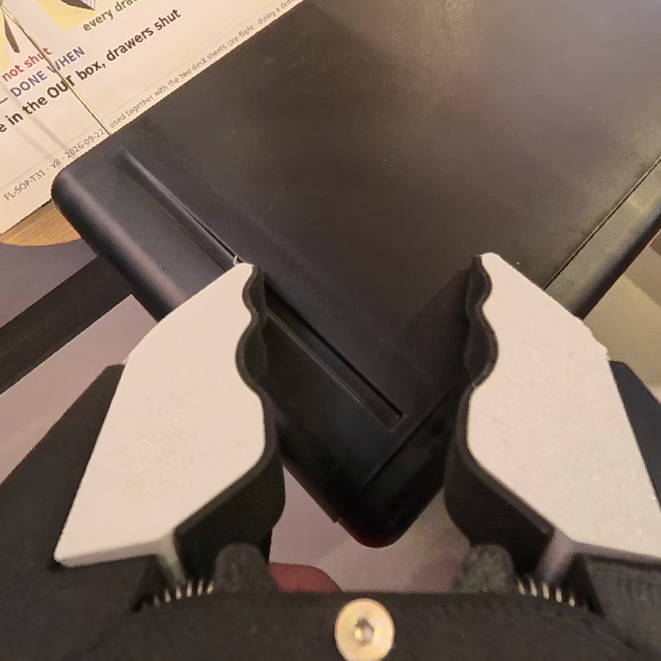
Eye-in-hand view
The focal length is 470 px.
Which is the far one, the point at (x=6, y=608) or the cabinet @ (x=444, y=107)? The cabinet @ (x=444, y=107).
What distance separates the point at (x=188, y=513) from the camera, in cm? 6.7 centimetres.
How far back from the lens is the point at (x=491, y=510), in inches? 2.7 inches.
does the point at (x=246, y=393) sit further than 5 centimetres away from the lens Yes.
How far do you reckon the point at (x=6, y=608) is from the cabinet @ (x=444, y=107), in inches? 6.6 inches.
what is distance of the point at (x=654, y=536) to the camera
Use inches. 2.4 inches.
